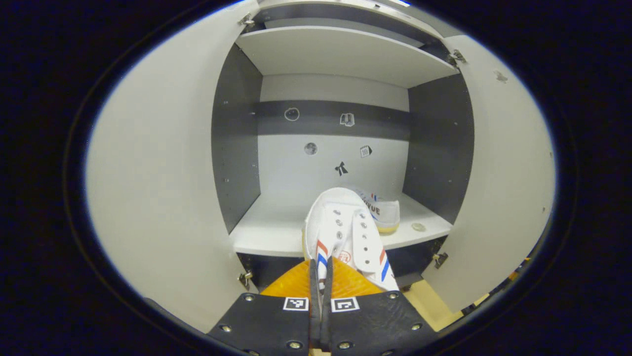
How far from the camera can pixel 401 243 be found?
0.211 metres

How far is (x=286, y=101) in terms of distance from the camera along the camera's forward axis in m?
0.320

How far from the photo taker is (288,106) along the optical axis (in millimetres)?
325
